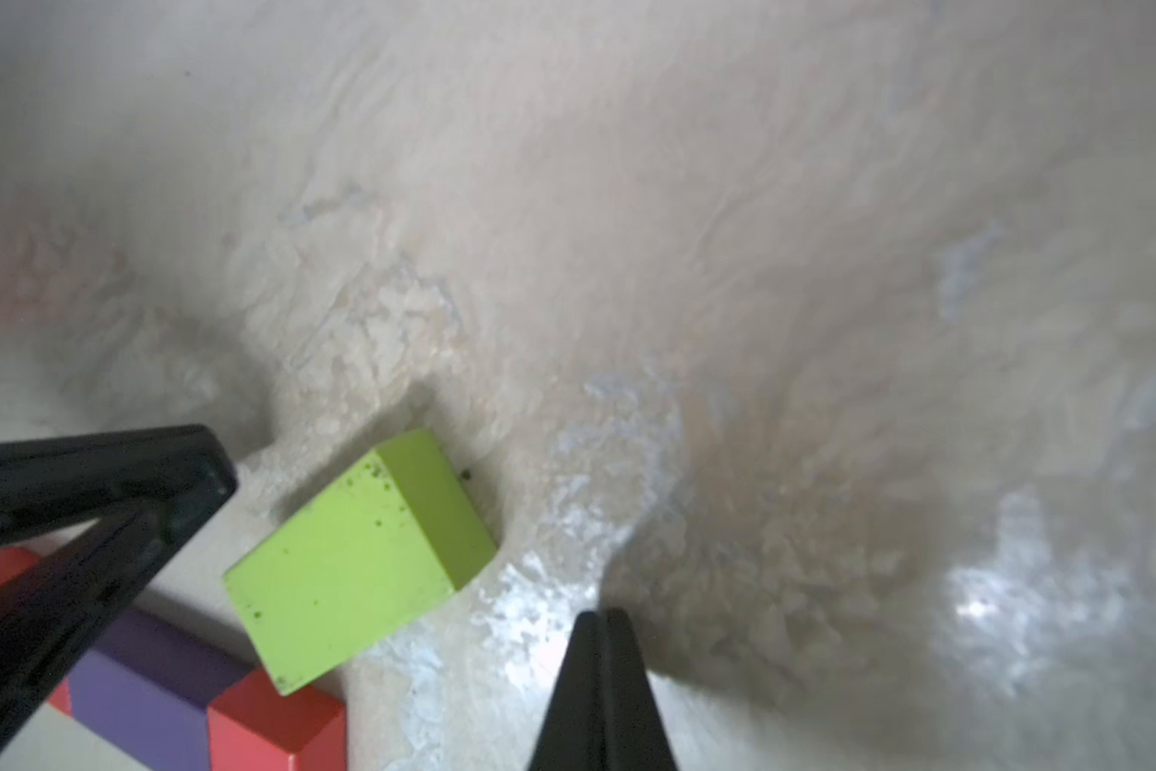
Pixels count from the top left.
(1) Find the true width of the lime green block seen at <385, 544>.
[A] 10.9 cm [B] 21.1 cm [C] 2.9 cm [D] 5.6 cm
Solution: C
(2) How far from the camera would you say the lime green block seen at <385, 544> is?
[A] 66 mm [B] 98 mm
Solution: B
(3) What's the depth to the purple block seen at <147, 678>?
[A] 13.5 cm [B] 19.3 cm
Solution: A
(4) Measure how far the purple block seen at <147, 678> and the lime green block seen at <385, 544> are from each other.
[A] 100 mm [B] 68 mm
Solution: A
